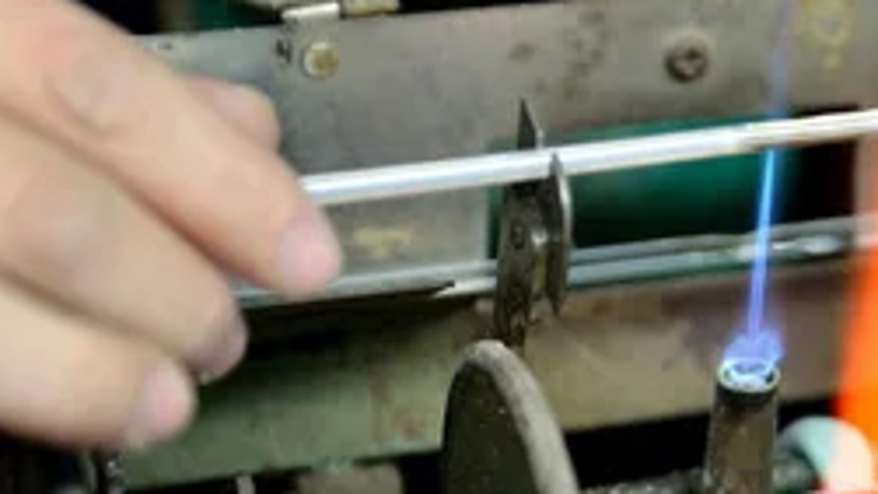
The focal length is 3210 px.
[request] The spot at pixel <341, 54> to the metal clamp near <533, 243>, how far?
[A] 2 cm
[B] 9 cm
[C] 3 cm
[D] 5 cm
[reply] [D] 5 cm
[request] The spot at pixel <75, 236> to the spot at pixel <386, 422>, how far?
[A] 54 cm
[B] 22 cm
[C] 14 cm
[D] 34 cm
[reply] [C] 14 cm
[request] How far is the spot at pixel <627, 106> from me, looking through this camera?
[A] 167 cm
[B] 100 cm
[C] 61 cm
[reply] [C] 61 cm
